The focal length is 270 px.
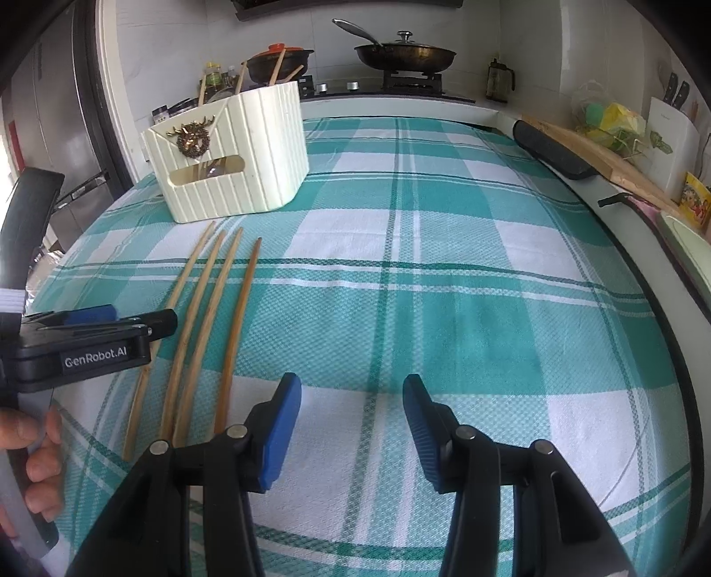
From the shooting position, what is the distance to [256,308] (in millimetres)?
172

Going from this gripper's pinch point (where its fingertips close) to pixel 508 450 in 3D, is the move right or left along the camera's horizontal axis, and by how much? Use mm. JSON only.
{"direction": "right", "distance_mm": 48}

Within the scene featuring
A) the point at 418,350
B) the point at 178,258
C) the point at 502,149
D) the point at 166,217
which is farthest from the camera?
the point at 502,149

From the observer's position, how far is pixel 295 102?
0.759 ft

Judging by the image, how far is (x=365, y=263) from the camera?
0.634 feet

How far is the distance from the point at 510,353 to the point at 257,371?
144 mm

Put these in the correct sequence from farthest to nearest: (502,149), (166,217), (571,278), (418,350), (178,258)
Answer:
(502,149), (166,217), (178,258), (571,278), (418,350)

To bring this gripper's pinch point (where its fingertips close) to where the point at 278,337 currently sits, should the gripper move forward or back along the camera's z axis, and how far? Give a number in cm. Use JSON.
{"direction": "forward", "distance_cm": 2.7}

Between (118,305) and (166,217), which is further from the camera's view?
(166,217)

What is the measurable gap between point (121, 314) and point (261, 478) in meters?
0.22

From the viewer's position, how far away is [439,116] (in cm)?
49.6

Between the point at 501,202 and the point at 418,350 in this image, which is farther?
the point at 501,202

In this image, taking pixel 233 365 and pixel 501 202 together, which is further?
pixel 501 202

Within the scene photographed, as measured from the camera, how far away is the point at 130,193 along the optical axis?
0.42 metres

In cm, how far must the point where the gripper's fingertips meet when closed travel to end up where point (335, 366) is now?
1.6

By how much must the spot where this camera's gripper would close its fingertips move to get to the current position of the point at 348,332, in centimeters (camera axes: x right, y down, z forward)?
(-0.2, -2.2, 2.7)

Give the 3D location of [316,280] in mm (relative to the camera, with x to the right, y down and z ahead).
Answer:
(-23, -18, 186)

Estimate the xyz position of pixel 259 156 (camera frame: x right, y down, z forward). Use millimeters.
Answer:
(-82, -136, 209)

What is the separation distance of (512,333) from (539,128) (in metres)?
0.44

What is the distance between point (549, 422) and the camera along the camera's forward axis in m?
0.11

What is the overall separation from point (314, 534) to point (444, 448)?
0.07 metres

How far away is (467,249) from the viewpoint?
0.20 metres

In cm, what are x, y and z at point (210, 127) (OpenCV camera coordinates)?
(-12.4, -16.0, 18.1)

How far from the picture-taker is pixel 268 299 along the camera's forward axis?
0.576 feet

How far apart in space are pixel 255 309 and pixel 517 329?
168mm

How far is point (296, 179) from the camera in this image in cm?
26.9

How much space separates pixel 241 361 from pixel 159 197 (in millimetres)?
387
